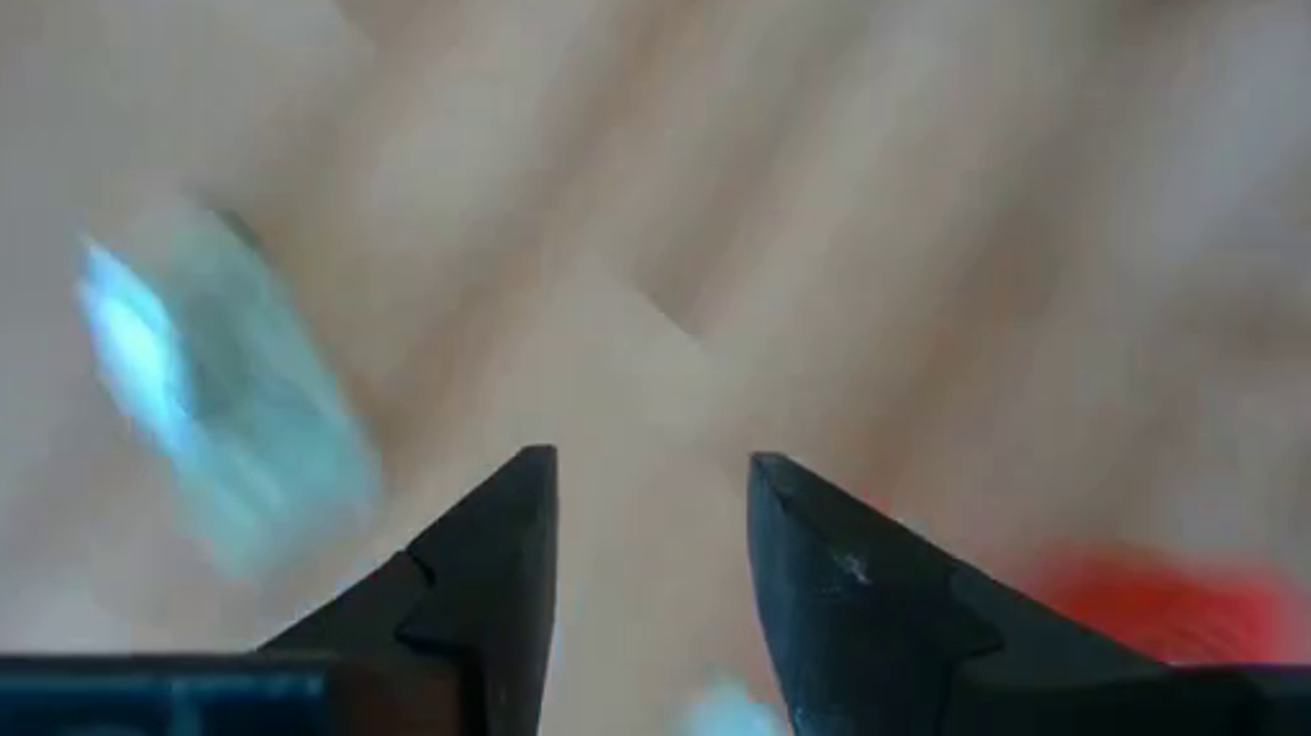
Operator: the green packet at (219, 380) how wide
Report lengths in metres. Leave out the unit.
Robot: 0.035
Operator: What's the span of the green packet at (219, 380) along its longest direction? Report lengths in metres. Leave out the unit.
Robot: 0.069
